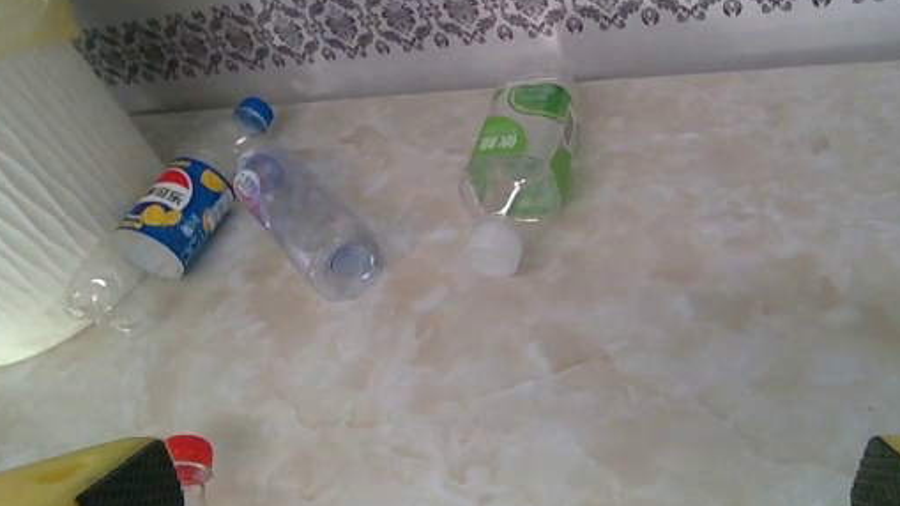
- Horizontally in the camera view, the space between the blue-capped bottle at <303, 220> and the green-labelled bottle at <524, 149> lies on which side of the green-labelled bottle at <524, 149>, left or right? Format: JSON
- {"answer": "left"}
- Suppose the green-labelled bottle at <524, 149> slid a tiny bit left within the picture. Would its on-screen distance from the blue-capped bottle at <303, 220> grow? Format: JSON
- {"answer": "no"}
